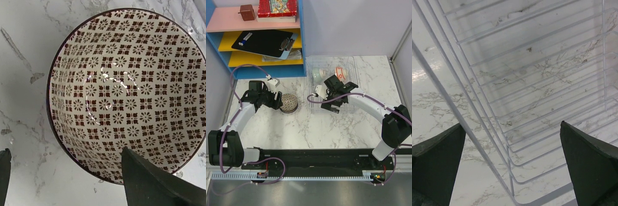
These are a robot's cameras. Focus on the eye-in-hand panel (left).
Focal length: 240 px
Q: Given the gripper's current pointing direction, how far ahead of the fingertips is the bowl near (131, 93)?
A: about 2.9 in
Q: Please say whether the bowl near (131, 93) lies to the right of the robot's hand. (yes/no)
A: yes
